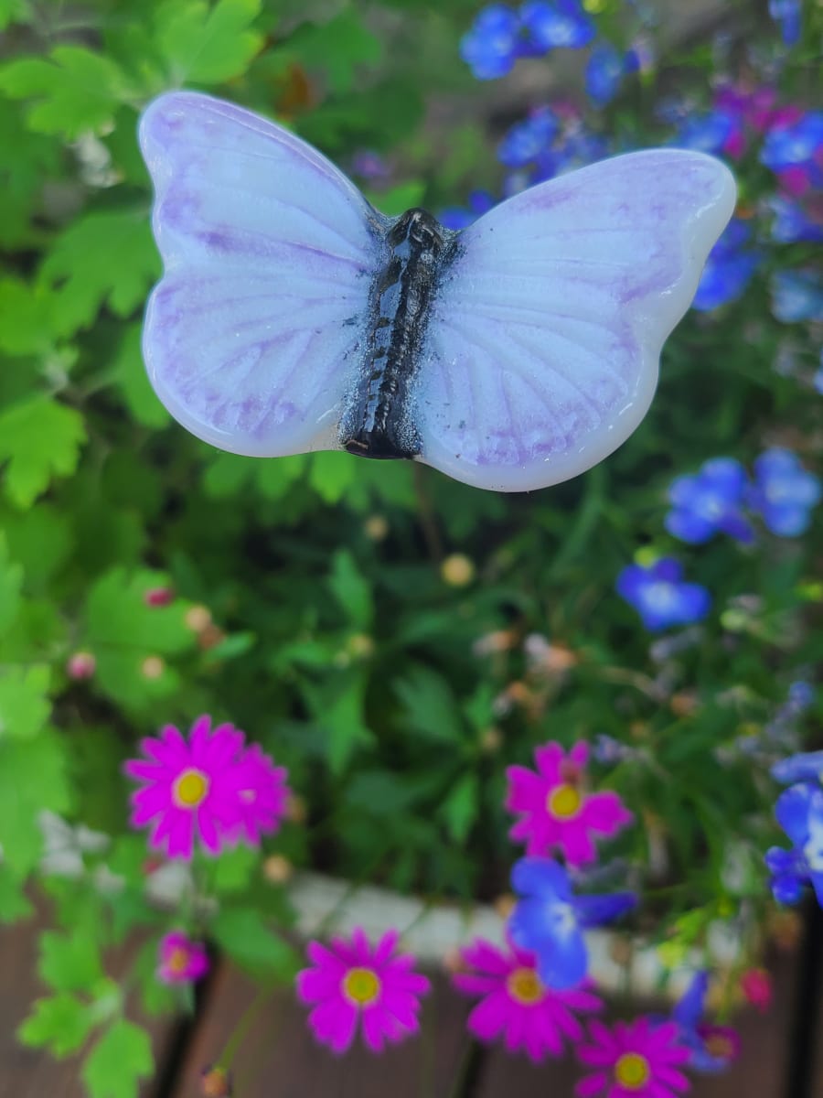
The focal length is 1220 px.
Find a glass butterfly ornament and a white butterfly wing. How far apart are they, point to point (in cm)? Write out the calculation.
Glass butterfly ornament: pixel (411, 302), depth ≈ 16.5 cm
White butterfly wing: pixel (252, 276), depth ≈ 16.6 cm
Difference across the image ≈ 2.2 cm
Depth difference = 16.6 - 16.5 = 0.1 cm
Distance = sqrt(difference across the image^2 + depth difference^2) = sqrt(2.2^2 + 0.1^2) = 2.2 cm
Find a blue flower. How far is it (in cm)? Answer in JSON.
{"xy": [558, 919], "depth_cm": 21.2}
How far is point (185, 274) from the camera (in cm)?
16.6
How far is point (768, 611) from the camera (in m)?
0.254
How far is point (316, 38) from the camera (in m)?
0.268
